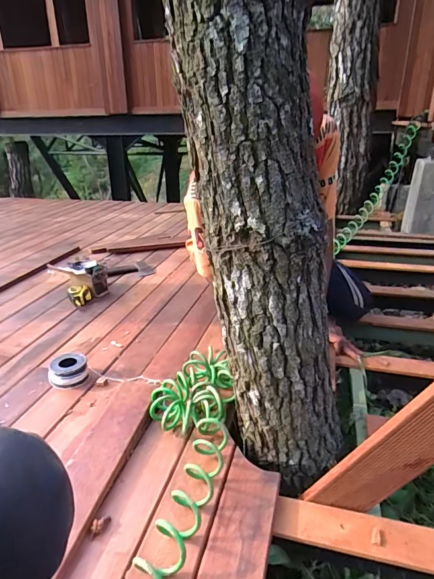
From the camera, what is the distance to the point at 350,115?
7.938ft

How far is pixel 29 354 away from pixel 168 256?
836 millimetres

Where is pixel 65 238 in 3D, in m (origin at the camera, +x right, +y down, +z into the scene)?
(-0.826, -0.275, 2.124)

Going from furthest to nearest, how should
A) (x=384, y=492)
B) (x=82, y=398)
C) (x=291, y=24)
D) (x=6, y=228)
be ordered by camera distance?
(x=6, y=228) → (x=82, y=398) → (x=384, y=492) → (x=291, y=24)

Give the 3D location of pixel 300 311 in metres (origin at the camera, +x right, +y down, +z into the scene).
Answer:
(0.131, 0.034, 0.611)

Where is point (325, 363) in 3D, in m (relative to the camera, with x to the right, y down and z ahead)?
(0.192, 0.131, 0.693)

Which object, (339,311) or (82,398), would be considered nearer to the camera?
(82,398)

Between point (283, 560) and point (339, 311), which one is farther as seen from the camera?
point (339, 311)

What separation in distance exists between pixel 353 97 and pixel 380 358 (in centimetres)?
192.4

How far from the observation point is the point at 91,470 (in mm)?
667

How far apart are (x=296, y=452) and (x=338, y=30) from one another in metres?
2.392

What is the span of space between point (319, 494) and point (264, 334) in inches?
11.09

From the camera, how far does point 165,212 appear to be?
8.508ft

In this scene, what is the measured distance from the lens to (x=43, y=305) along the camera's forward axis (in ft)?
4.406

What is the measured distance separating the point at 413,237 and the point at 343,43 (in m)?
1.196

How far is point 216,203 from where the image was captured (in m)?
0.565

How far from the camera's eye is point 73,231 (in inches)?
88.70

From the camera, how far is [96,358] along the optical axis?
3.423 ft

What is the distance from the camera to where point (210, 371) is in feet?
2.890

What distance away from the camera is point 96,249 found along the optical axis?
1917 millimetres

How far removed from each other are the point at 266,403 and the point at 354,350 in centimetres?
45.6

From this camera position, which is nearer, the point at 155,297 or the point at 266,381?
the point at 266,381

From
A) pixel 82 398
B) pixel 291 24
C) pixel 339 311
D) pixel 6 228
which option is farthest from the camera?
pixel 6 228
